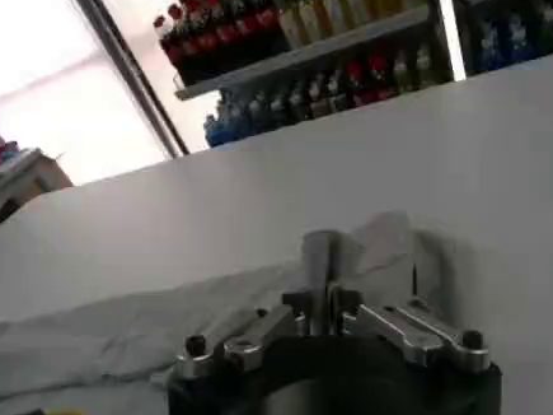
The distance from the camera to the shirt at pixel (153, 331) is 14.7 inches.
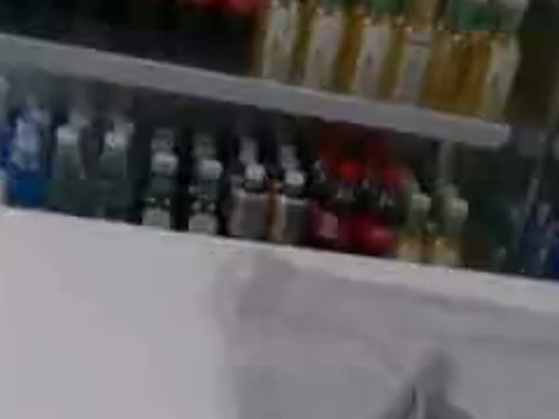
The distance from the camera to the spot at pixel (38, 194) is 48.1 inches.
